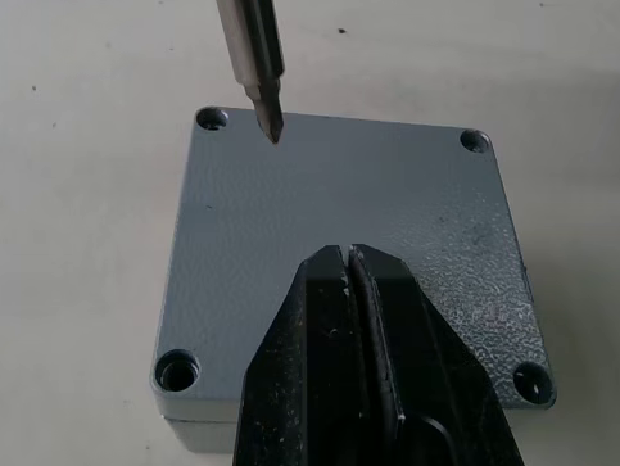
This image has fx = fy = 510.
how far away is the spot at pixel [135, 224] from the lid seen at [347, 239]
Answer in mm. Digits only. 87
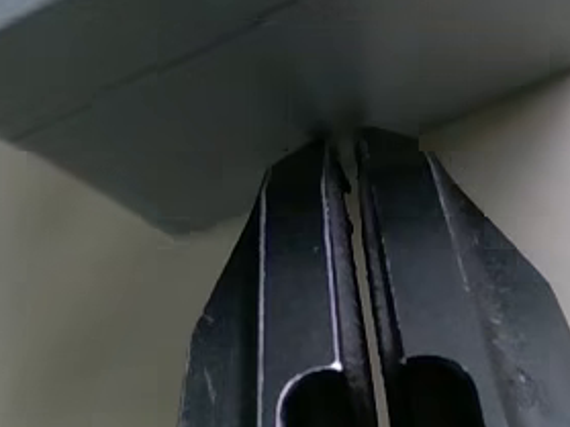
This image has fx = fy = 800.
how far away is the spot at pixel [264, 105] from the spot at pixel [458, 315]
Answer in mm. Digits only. 39
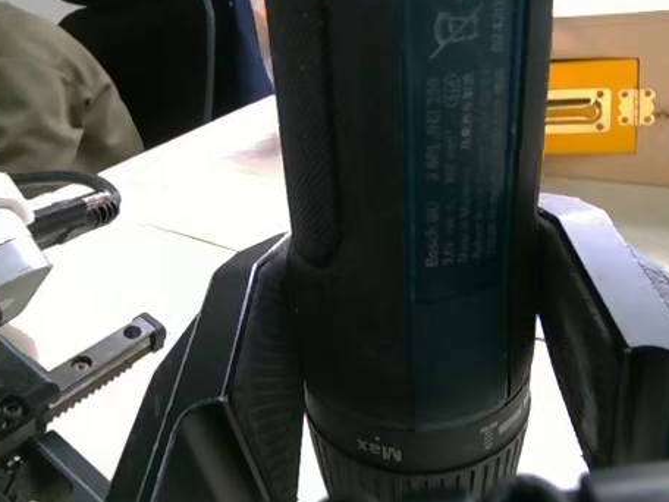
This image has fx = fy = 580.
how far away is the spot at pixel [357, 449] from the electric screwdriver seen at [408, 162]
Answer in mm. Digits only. 45
